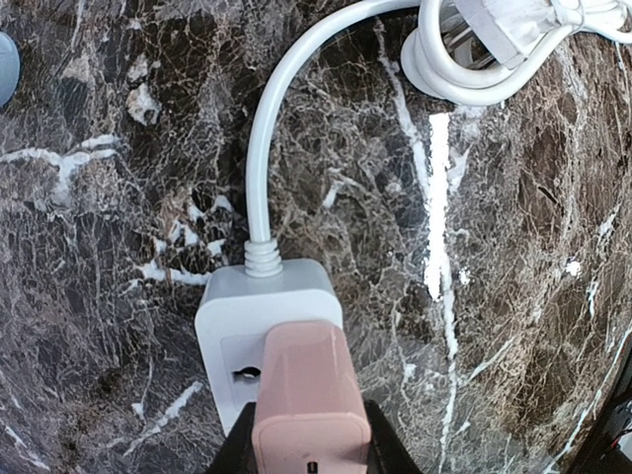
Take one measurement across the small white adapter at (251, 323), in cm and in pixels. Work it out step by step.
Physical size ≈ 5.5 cm
Edge pixels: (205, 367), (317, 263)
Size in the image = √((317 − 205)² + (367 − 263)²) = 153 px
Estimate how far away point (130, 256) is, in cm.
12.6
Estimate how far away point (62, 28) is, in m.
0.099
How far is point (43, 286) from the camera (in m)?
0.124
